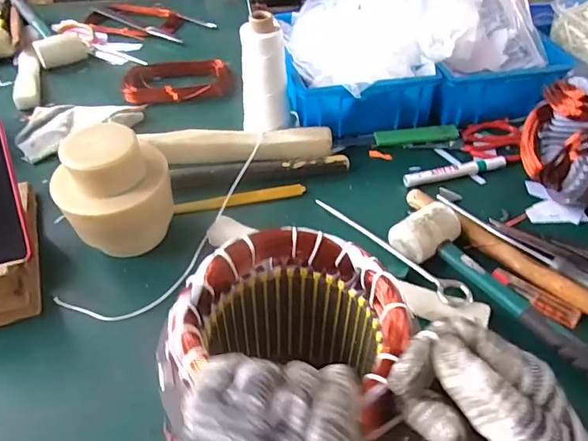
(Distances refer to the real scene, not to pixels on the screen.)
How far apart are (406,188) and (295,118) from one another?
0.649 feet

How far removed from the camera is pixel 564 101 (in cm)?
49.3

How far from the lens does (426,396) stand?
216mm

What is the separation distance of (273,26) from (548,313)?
1.465ft

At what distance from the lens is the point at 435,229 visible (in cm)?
48.2

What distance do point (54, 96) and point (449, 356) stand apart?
81.0 centimetres

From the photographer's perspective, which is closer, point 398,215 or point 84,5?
point 398,215

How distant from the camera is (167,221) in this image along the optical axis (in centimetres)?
53.0

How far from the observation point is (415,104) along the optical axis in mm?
657

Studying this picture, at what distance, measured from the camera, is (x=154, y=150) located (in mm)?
496

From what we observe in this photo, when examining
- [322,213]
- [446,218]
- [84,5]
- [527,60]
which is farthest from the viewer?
[84,5]

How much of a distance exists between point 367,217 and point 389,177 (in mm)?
83

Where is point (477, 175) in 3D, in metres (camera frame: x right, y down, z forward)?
(0.240, -0.059, 0.609)

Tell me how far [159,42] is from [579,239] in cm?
77.4

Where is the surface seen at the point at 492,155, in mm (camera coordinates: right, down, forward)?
(269, -87, 631)

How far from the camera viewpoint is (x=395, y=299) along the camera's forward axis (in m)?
0.268

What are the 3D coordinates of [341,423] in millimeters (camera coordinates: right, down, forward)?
(20, 87, 201)

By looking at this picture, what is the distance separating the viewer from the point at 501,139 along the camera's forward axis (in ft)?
2.215

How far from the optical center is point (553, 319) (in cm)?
45.0

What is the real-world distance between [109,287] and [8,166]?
6.50 inches

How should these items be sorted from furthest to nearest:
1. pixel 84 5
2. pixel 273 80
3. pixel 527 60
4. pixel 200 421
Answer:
pixel 84 5 > pixel 527 60 > pixel 273 80 > pixel 200 421

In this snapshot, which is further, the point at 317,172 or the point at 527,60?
the point at 527,60

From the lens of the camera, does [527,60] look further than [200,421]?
Yes
